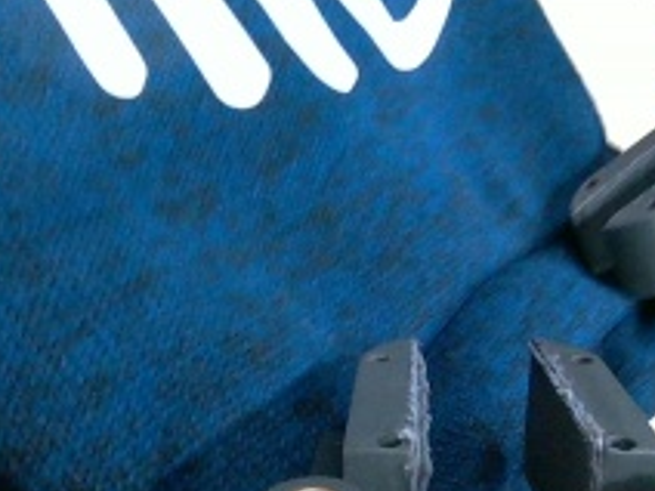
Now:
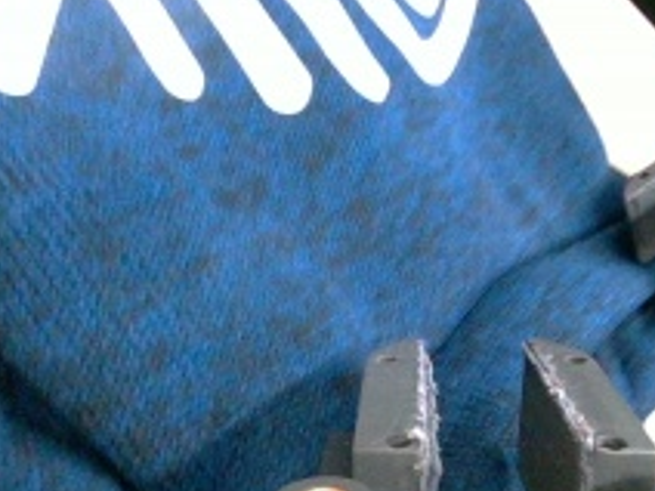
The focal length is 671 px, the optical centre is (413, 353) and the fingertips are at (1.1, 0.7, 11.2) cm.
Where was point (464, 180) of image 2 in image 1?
[440, 178]
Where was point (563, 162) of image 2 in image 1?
[548, 148]
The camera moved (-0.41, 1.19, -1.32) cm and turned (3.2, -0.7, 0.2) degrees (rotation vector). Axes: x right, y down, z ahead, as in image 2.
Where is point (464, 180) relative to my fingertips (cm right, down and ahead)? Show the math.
In image 1: (440, 178)
Lens distortion: small
With the camera's turn undone = (440, 178) rotated by (-3.2, 0.7, -0.2) degrees = (447, 217)
Parallax in y = 217 - 180 = 37 px
Pixels from centre = 217 - 353 = -136 px
Depth = (focal length * move down - pixels from centre * move ahead) / parallax = (671 * 1.19 - (-136) * (-1.32)) / 37 = (798.49 - 179.52) / 37 = 618.97 / 37 = 16.7 cm
Right of the camera = (x - centre x) * depth / focal length = (464 - 413) * 16.7 / 671 = 1.3 cm
Down from the camera = (y - centre y) * depth / focal length = (180 - 353) * 16.7 / 671 = -4.3 cm
Offset = (right, down, depth) - fingertips = (1.3, -4.3, 16.7) - (1.1, 0.7, 11.2) = (0.2, -5.0, 5.5) cm
Between the fingers? no
